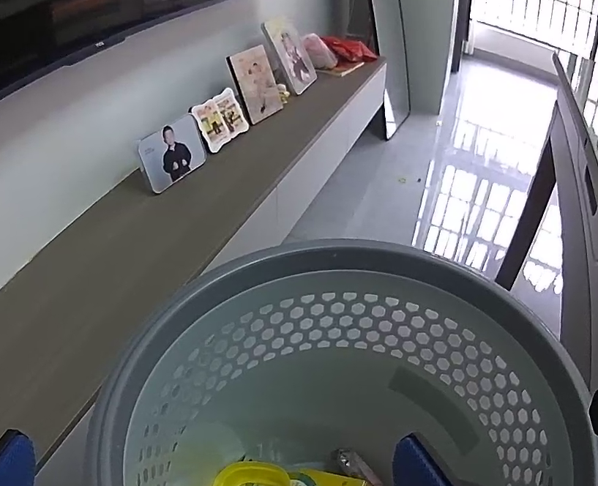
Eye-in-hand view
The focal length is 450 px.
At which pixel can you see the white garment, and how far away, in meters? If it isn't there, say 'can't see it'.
can't see it
please estimate depth for the long low TV cabinet at <142, 244>
If it isn't there, say 'can't see it'.
0.758 meters.
Where in the image do you see the grey perforated basket, and how far from the camera (in meters)? If it isn't there, say 'can't see it'.
<361, 288>, 0.292 meters
